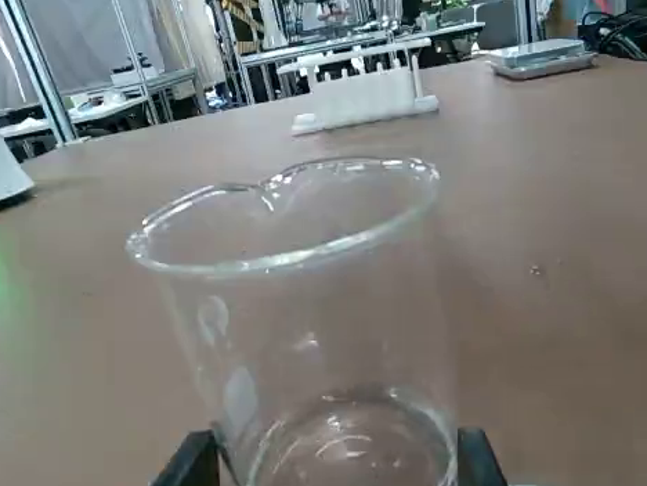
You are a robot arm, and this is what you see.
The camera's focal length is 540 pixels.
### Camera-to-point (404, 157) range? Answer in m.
About 0.561 meters

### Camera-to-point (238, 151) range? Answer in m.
About 0.793 meters

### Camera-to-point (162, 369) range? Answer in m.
About 0.268 meters

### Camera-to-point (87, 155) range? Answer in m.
About 1.089 meters

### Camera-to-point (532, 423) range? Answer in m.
About 0.178 meters

